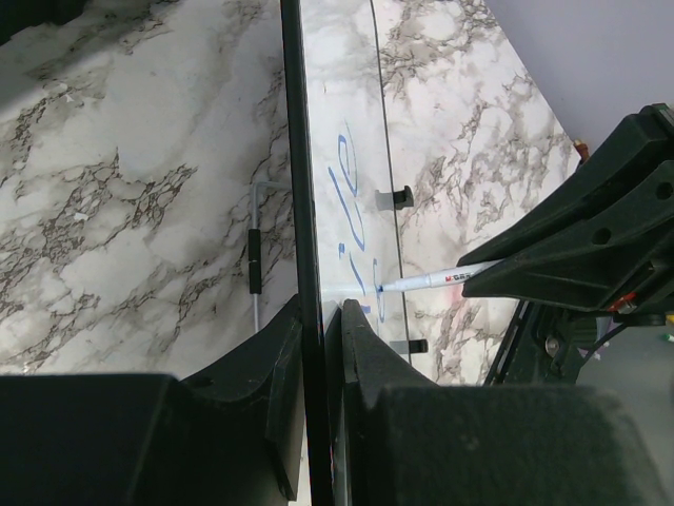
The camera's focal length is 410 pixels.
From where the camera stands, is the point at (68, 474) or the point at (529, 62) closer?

The point at (68, 474).

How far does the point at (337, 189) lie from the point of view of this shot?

Roughly 16.0 cm.

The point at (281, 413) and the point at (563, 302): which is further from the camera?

The point at (563, 302).

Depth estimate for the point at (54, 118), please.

Roughly 28.0 cm.

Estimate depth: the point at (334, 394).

Roughly 11.5 cm.

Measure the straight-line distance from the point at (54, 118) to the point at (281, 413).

Roughly 29.9 cm.

